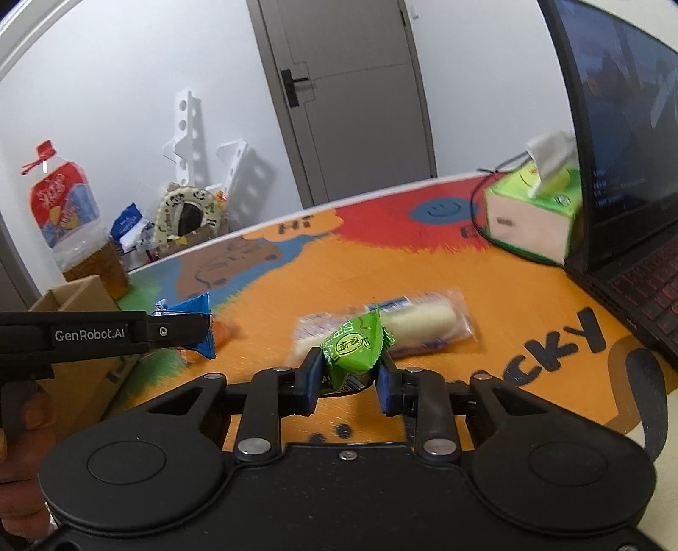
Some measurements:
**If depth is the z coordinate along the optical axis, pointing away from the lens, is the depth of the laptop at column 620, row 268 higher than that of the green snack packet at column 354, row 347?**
yes

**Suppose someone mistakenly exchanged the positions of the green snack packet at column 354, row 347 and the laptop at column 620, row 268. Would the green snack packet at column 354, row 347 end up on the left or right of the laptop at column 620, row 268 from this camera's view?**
right

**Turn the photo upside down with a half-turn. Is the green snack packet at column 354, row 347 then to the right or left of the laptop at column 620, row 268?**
right

